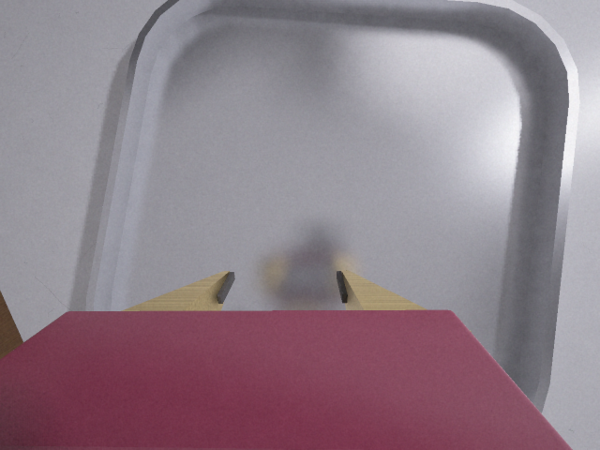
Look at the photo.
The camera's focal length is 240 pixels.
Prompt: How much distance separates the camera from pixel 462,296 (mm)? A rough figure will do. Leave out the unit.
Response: 143

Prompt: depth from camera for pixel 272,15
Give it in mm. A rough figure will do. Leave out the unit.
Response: 161

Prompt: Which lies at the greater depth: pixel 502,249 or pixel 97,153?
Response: pixel 97,153

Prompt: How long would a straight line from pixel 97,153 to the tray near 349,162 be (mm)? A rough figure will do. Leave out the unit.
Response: 176

